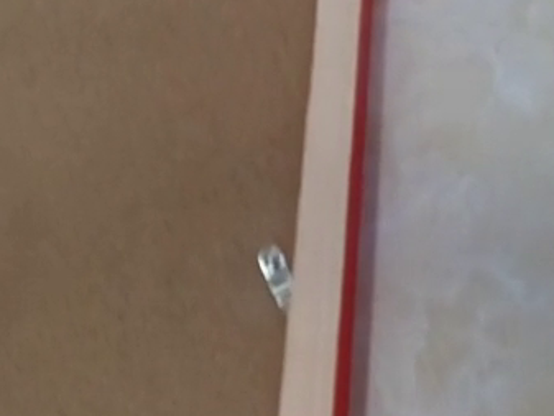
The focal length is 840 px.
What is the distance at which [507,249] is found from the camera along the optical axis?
0.822 feet

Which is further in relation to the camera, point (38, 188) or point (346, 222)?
point (38, 188)

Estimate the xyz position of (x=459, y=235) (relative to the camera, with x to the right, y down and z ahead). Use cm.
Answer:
(5.7, 0.9, 25.6)

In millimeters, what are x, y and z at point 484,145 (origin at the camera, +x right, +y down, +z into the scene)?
(67, -20, 266)

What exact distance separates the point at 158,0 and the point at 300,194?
112mm

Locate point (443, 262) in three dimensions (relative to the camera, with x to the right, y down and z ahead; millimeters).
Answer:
(51, 17, 254)

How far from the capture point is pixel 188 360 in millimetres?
261

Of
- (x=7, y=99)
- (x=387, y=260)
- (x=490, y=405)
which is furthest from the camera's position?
(x=7, y=99)

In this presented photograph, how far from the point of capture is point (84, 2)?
0.336 m

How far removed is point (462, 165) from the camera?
26.6 centimetres

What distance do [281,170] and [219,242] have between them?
0.032 meters

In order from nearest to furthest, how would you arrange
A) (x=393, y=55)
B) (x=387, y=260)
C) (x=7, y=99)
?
(x=387, y=260), (x=393, y=55), (x=7, y=99)

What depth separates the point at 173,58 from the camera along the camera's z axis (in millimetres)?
312

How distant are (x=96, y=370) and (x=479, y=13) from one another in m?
0.179

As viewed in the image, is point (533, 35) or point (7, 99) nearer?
point (533, 35)

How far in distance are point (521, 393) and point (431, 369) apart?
2.7 cm

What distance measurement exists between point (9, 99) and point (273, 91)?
0.361 feet

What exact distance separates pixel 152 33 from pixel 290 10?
0.055 metres

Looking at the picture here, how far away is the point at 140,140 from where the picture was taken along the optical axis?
0.301 m

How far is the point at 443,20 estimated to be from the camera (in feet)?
0.952

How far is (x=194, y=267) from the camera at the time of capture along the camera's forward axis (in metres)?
0.274

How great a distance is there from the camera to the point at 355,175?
0.872 ft

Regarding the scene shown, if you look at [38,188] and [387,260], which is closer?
[387,260]
